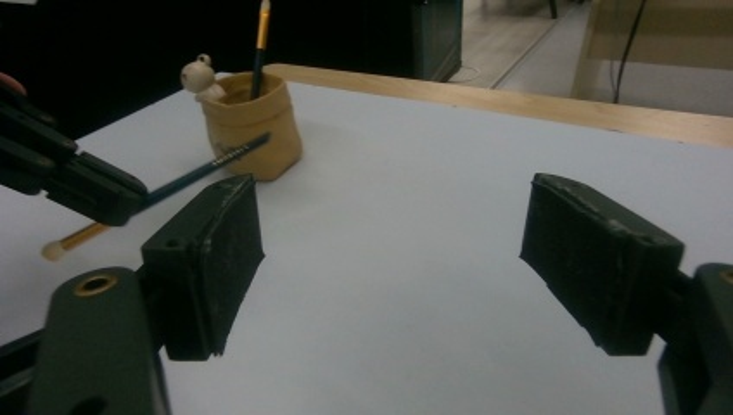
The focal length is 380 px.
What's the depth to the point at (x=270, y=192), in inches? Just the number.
12.9
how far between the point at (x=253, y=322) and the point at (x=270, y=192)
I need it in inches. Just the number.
5.1
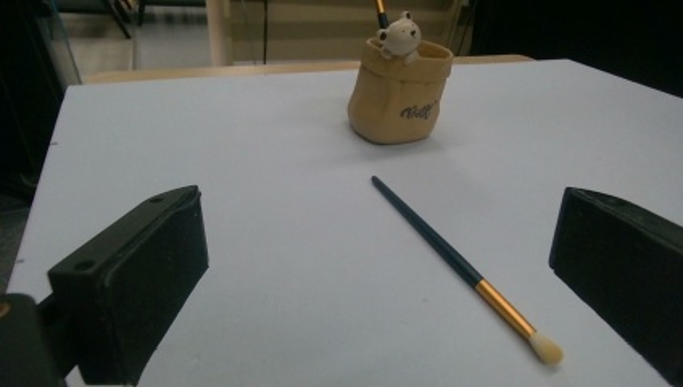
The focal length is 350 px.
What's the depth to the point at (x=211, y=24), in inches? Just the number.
73.8
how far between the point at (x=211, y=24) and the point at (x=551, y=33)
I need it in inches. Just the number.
63.7
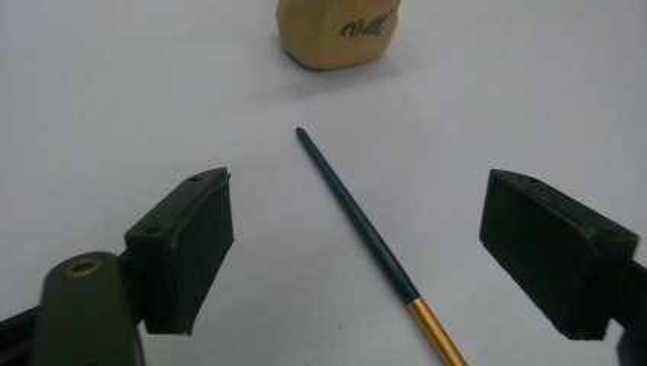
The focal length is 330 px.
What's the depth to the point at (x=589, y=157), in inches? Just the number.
8.4
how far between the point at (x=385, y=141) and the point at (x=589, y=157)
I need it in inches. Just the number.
5.4
